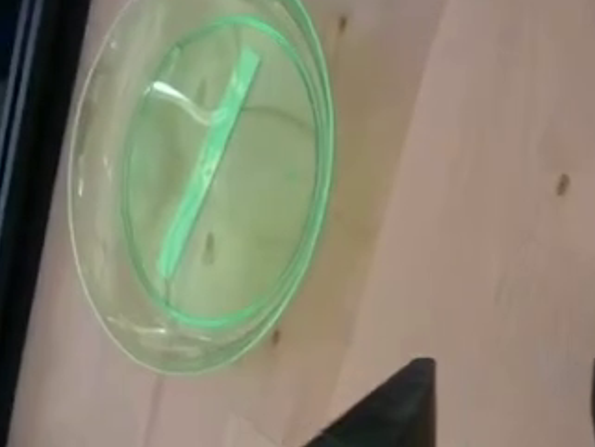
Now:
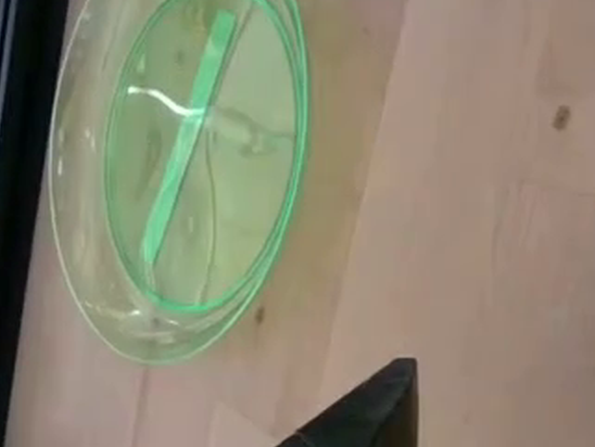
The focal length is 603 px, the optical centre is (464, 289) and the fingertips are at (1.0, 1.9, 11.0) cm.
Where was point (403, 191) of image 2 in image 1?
[416, 238]
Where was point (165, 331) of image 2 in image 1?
[184, 345]
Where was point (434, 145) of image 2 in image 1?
[447, 199]
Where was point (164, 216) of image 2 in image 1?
[181, 236]
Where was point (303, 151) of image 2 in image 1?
[323, 191]
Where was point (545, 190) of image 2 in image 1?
[545, 247]
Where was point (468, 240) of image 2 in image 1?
[474, 286]
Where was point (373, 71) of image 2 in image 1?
[392, 125]
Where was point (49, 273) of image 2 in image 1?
[60, 283]
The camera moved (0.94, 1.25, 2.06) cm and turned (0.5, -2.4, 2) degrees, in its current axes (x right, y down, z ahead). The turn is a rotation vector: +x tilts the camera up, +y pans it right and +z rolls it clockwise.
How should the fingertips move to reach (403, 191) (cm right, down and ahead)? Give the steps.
Match in image 1: (416, 238)
Lens distortion: small
Without the rotation = (416, 238) rotated by (-0.5, 2.4, -2) degrees = (440, 245)
Disparity in y = 245 − 191 = 54 px
Pixels from centre = 245 − 289 = -44 px
Depth = (focal length × move down − pixels from centre × move ahead) / disparity = (603 × 1.25 − (-44) × 2.06) / 54 = (753.75 − (-90.64)) / 54 = 844.39 / 54 = 15.6 cm
Right of the camera = (x − centre x) × depth / focal length = (403 − 464) × 15.6 / 603 = -1.6 cm
Down from the camera = (y − centre y) × depth / focal length = (191 − 289) × 15.6 / 603 = -2.5 cm
Offset = (right, down, depth) − fingertips = (-1.6, -2.5, 15.6) − (1.0, 1.9, 11.0) = (-2.6, -4.4, 4.6) cm
Between the fingers? no
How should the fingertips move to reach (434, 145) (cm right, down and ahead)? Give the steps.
Match in image 1: (447, 199)
Lens distortion: small
Without the rotation = (447, 199) rotated by (-0.5, 2.4, -2) degrees = (469, 205)
Disparity in y = 205 − 145 = 60 px
Pixels from centre = 205 − 289 = -84 px
Depth = (focal length × move down − pixels from centre × move ahead) / disparity = (603 × 1.25 − (-84) × 2.06) / 60 = (753.75 − (-173.04)) / 60 = 926.79 / 60 = 15.4 cm
Right of the camera = (x − centre x) × depth / focal length = (434 − 464) × 15.4 / 603 = -0.8 cm
Down from the camera = (y − centre y) × depth / focal length = (145 − 289) × 15.4 / 603 = -3.7 cm
Offset = (right, down, depth) − fingertips = (-0.8, -3.7, 15.4) − (1.0, 1.9, 11.0) = (-1.8, -5.6, 4.4) cm
Between the fingers? no
